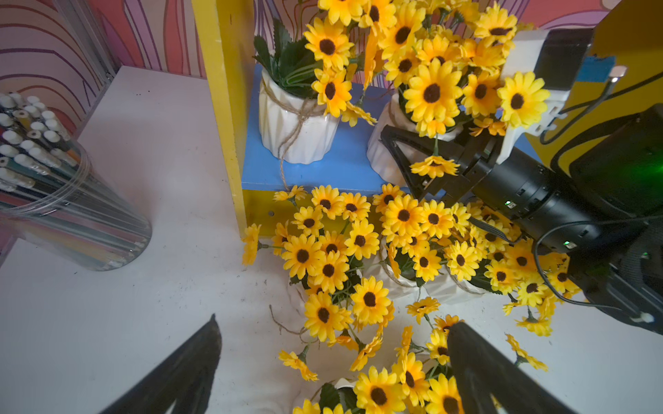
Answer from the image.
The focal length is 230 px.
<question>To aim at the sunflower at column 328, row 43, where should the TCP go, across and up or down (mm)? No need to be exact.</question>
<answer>Left: 4 millimeters / up: 110 millimeters.</answer>
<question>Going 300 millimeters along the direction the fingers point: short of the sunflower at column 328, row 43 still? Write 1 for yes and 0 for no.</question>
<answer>0</answer>
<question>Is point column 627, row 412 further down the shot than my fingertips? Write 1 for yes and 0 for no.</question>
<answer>1.</answer>
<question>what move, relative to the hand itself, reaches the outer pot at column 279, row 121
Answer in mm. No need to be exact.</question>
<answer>Left: 52 millimeters / up: 53 millimeters / forward: 172 millimeters.</answer>
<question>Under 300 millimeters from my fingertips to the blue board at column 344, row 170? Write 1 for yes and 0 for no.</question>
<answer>1</answer>
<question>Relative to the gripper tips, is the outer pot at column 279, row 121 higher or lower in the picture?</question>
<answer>Higher.</answer>
